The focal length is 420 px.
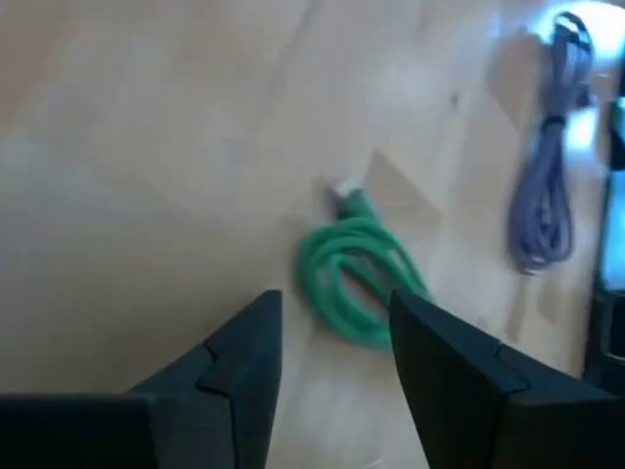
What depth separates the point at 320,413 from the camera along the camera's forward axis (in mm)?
132

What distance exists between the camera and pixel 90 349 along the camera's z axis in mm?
89

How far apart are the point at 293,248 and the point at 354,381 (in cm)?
5.2

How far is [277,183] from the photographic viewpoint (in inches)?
4.90

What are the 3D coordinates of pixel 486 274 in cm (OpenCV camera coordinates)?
(8.4, 1.9, 20.7)

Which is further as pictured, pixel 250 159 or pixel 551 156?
pixel 551 156

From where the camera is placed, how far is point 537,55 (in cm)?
25.8

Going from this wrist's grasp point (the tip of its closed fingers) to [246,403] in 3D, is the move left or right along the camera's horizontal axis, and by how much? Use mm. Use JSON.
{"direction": "left", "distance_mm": 17}

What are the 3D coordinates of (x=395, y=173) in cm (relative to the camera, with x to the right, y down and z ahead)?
(3.1, -2.3, 16.2)

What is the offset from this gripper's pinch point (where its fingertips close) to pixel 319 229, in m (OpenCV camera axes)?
(-0.005, -0.021, 0.021)

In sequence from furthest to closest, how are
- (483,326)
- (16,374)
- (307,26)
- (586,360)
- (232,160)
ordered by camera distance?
(586,360) > (483,326) > (307,26) > (232,160) > (16,374)

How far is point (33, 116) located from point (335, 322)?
9.3cm

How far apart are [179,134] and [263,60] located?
3.7 cm

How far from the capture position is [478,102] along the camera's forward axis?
0.207 meters

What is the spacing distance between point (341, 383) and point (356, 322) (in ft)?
0.072

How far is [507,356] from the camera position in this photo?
0.070 meters

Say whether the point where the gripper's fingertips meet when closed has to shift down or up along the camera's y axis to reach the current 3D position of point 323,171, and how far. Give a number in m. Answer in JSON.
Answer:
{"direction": "up", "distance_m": 0.040}

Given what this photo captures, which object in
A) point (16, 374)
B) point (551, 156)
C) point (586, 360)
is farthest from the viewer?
point (586, 360)

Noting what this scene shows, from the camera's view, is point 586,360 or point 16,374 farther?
point 586,360

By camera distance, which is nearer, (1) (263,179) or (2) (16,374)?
(2) (16,374)

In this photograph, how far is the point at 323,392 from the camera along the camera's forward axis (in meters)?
0.133

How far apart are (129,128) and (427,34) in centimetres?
13.9

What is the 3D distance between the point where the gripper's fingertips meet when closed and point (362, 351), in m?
0.043

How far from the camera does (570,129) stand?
0.944 ft

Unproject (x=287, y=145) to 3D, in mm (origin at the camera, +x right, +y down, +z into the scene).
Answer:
(-8, -27, 127)

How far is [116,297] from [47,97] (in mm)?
45

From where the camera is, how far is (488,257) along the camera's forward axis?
0.686 feet
